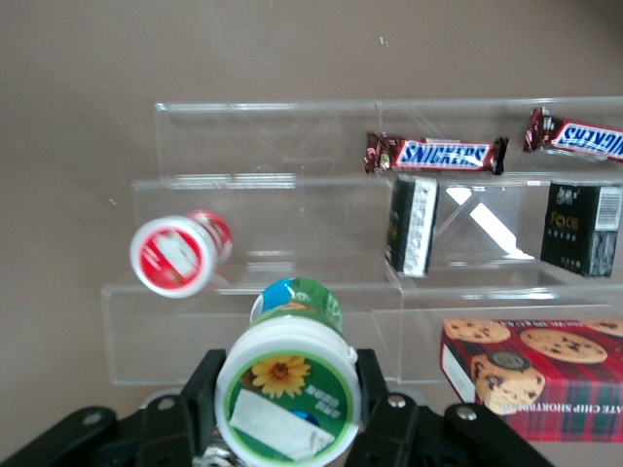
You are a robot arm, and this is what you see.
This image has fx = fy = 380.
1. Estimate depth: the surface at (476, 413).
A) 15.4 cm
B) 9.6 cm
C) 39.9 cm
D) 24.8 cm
B
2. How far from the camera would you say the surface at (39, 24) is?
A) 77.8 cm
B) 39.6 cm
B
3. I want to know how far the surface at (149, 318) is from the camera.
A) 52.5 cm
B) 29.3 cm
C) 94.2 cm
B
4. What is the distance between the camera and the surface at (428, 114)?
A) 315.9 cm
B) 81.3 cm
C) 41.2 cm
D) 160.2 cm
C
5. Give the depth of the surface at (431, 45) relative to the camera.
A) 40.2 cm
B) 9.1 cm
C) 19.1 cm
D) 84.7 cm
A
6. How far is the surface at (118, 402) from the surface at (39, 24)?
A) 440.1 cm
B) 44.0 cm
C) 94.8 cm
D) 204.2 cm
B
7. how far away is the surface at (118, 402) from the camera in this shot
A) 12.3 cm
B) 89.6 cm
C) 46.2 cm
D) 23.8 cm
C
